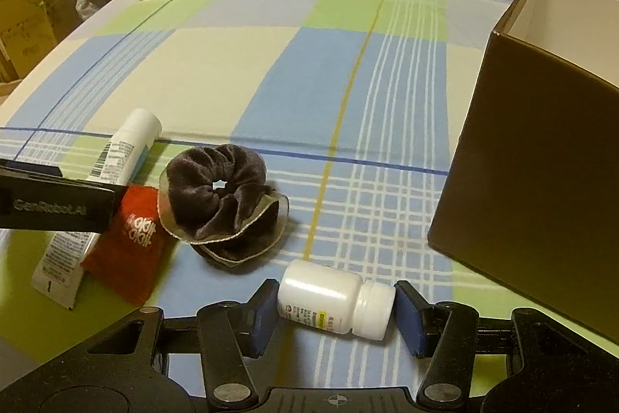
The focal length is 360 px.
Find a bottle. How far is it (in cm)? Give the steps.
Pixel: (328, 298)
Edges: (280, 286), (390, 314)
Size in pixels = √((390 − 280)² + (314 − 286)²) = 114 px
True size ≈ 4.2 cm
Distance from the camera = focal length × true size / size in pixels = 360 × 4.2 / 114 = 13.3 cm
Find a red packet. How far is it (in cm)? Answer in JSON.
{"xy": [125, 257], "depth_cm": 16.3}
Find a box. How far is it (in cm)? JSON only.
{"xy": [579, 198], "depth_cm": 10.9}
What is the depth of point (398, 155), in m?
0.23
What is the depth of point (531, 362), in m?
0.06
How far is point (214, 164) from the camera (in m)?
0.17
